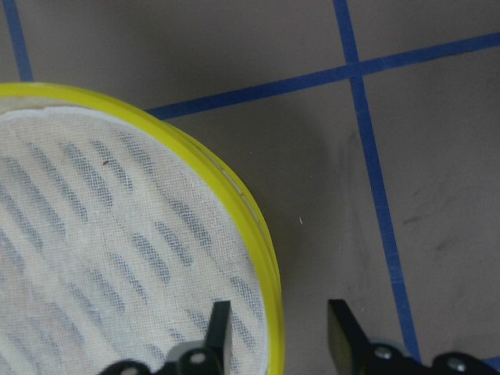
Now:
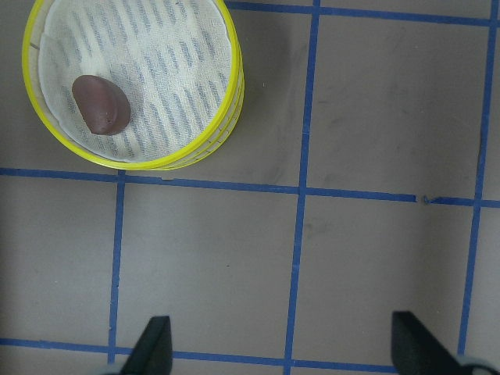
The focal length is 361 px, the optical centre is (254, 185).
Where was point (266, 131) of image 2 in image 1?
[329, 298]
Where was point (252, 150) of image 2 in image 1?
[315, 336]
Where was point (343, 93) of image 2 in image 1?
[441, 195]
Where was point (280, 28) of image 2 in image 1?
[301, 118]
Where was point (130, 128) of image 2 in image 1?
out of view
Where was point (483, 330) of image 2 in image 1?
out of view
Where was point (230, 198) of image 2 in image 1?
out of view
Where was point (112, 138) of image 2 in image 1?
out of view
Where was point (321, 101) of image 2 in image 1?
[408, 219]
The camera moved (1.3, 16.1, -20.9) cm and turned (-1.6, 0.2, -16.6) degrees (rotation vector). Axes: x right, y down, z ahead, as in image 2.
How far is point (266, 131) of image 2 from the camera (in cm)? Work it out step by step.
Match in image 1: (329, 298)
Lens distortion: small
Without the rotation = (329, 298) rotated by (1.6, -0.2, 16.6) degrees = (293, 303)
Shift in y = 303 - 131 = 172 px
Pixels from centre = 303 - 185 = 118 px
Depth = (focal length * move down - pixels from centre * move ahead) / shift = (361 * 16.1 - 118 * (-20.9)) / 172 = (5812.1 - (-2466.2)) / 172 = 8278.3 / 172 = 48.1 cm
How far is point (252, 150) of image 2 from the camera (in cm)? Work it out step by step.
Match in image 1: (315, 336)
Lens distortion: small
Without the rotation = (315, 336) rotated by (1.6, -0.2, 16.6) degrees = (269, 335)
Shift in y = 335 - 150 = 185 px
Pixels from centre = 335 - 185 = 150 px
Depth = (focal length * move down - pixels from centre * move ahead) / shift = (361 * 16.1 - 150 * (-20.9)) / 185 = (5812.1 - (-3135)) / 185 = 8947.1 / 185 = 48.4 cm
